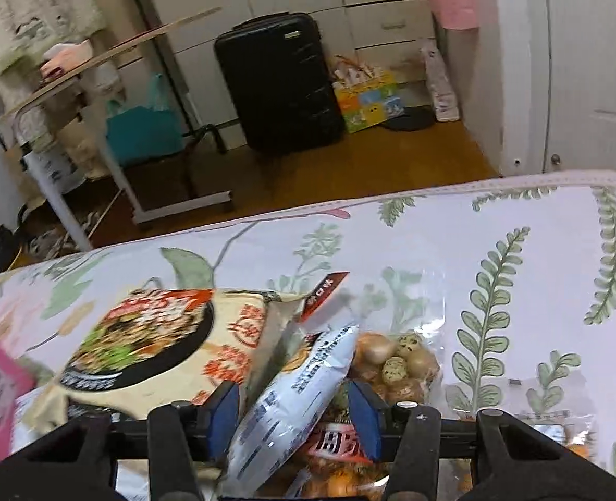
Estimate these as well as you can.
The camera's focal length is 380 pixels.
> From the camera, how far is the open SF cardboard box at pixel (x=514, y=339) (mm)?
Not in view.
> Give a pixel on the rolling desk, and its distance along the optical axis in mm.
(x=112, y=54), 661 millimetres
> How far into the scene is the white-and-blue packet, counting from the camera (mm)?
164 millimetres.
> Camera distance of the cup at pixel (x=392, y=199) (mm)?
Not in frame.
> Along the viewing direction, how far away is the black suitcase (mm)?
1292 millimetres.
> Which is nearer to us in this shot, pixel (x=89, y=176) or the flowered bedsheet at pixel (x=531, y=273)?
The flowered bedsheet at pixel (x=531, y=273).
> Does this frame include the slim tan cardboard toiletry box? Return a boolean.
False
